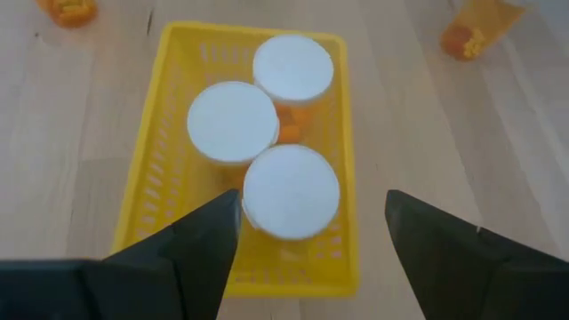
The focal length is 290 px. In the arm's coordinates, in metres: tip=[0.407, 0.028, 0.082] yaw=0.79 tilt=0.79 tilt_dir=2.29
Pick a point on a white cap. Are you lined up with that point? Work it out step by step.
White cap: pixel (291, 188)
Spot straight below the gripper: (305, 221)
Gap right in the image ≈ -0.006 m
Gap up in the image ≈ 0.015 m
Image right, in the arm's axes = (cos(yaw), sin(yaw)) = (cos(0.79), sin(0.79)) = (0.704, 0.710)
Image up, in the arm's axes = (-sin(yaw), cos(yaw)) = (-0.710, 0.704)
Move = gap right * image right + gap up * image up = -0.006 * (0.704, 0.710) + 0.015 * (-0.710, 0.704) = (-0.015, 0.006) m
Goal = tip + move = (0.407, 0.028) + (-0.015, 0.006) = (0.392, 0.034) m
Length of the move = sqrt((-0.015)^2 + 0.006^2) = 0.016 m
Lined up (within 0.02 m)? 0.016 < 0.02, so yes
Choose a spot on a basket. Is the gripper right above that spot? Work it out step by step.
Basket: pixel (190, 62)
Spot straight below the gripper: (305, 221)
Gap right in the image ≈ -0.070 m
Gap up in the image ≈ 0.111 m
Image right, in the arm's axes = (cos(yaw), sin(yaw)) = (cos(0.79), sin(0.79)) = (0.704, 0.710)
Image up, in the arm's axes = (-sin(yaw), cos(yaw)) = (-0.710, 0.704)
Move = gap right * image right + gap up * image up = -0.070 * (0.704, 0.710) + 0.111 * (-0.710, 0.704) = (-0.128, 0.028) m
Goal = tip + move = (0.407, 0.028) + (-0.128, 0.028) = (0.279, 0.056) m
Length of the move = sqrt((-0.128)^2 + 0.028^2) = 0.131 m
Lined up (within 0.02 m)? 0.131 >= 0.02, so no
